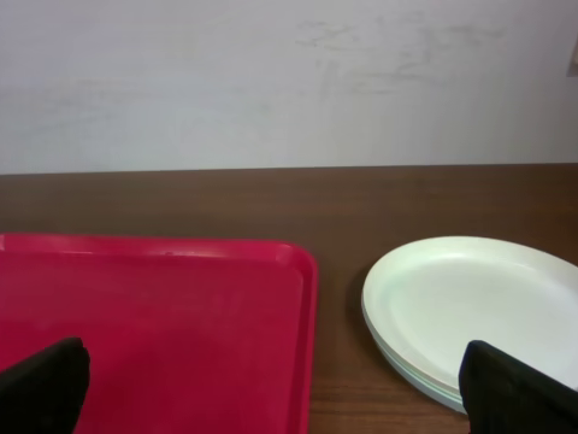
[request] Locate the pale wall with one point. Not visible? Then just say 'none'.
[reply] (251, 72)
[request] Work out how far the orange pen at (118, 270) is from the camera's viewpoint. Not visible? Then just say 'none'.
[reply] none
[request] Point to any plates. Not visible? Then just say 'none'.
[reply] (481, 314)
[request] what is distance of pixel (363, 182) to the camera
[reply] 56.8 centimeters
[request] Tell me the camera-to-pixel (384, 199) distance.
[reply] 52.1 centimeters
